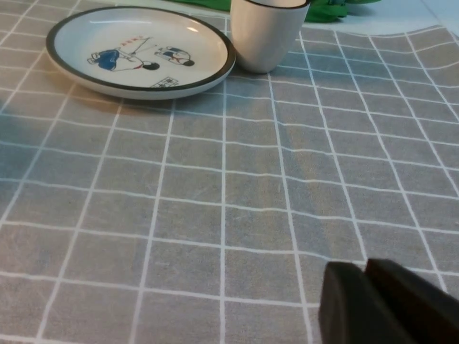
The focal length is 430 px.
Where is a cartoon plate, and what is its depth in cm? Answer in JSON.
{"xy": [139, 53], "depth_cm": 46.8}
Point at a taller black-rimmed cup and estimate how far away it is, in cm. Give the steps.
Pixel: (267, 20)
Opposite edges: (232, 36), (298, 36)
Apparent span = 298 - 232 = 66 px
Real span ≈ 6.8 cm
Distance from the camera = focal length × real span / apparent span = 430 × 6.8 / 66 = 44.3 cm
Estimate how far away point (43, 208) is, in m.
0.30
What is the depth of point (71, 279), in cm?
25.9
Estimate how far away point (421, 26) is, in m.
0.62
